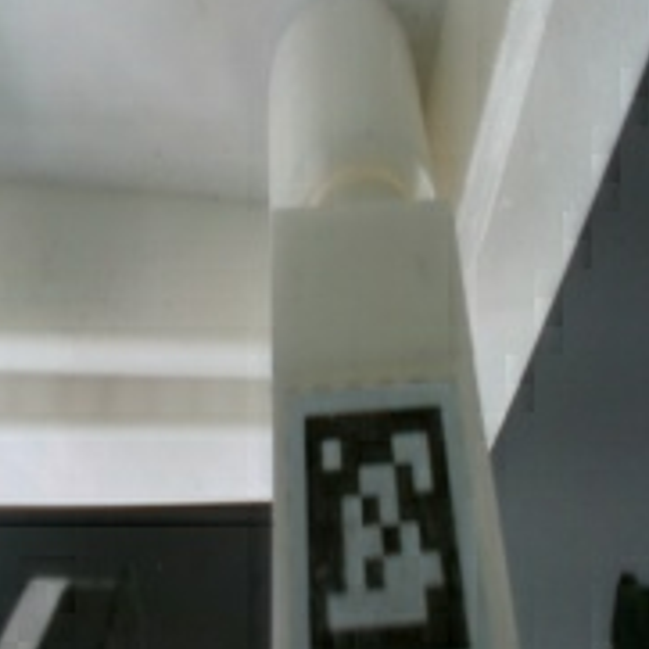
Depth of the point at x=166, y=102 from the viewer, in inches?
4.9
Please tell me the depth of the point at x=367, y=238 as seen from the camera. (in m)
0.093
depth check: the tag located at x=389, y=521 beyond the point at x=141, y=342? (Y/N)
N.
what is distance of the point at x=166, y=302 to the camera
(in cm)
13.0
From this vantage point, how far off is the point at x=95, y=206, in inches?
5.3
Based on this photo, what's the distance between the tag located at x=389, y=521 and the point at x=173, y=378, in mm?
72
